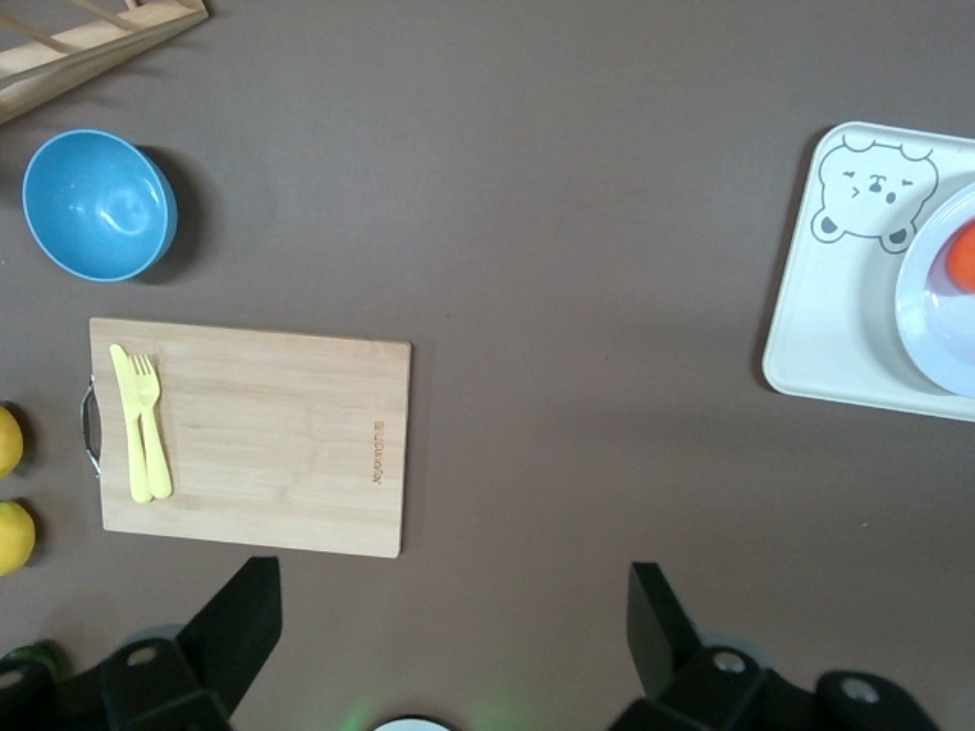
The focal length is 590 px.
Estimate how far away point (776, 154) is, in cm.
56.5
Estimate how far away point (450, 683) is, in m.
0.691
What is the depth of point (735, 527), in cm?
64.4
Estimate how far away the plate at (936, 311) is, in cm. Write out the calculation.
Real size ≈ 17.2 cm
Opposite edges: (935, 210), (935, 383)
Apparent size = 383 − 210 = 173 px
Depth = focal length × real size / apparent size = 590 × 17.2 / 173 = 58.7 cm
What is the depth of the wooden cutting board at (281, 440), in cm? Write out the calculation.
Real size ≈ 32.7 cm
Opposite edges: (100, 426), (404, 450)
Apparent size = √((404 − 100)² + (450 − 426)²) = 305 px
Depth = focal length × real size / apparent size = 590 × 32.7 / 305 = 63.3 cm
